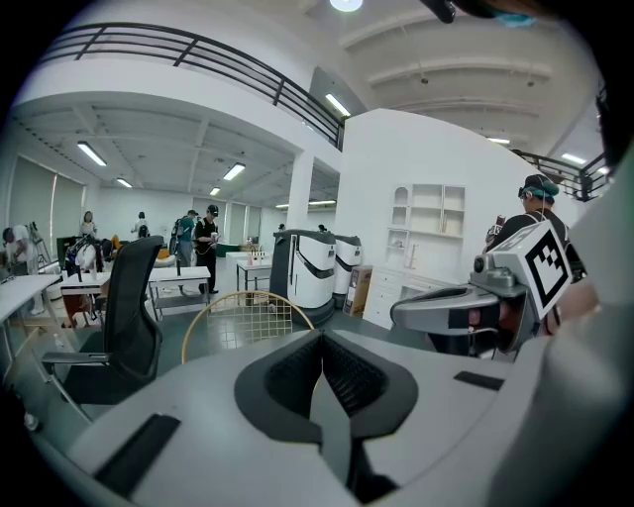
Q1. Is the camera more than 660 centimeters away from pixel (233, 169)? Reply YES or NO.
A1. NO

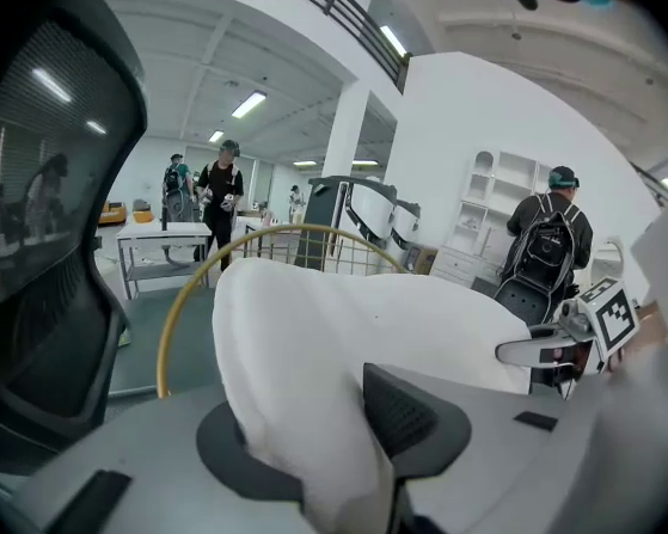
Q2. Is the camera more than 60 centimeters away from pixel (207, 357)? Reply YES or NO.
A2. YES

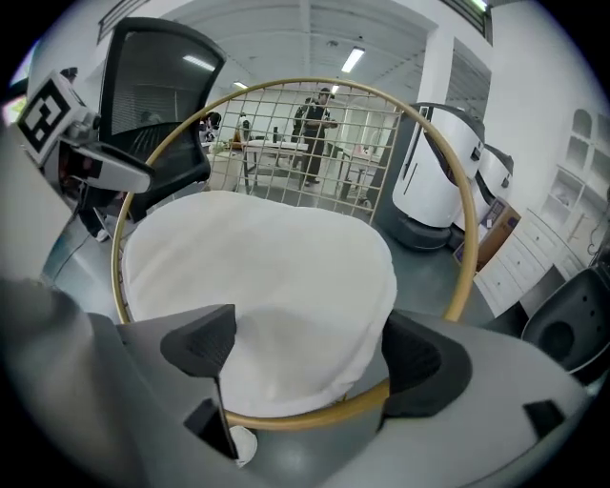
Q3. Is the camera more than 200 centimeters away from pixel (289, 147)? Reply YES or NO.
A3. NO

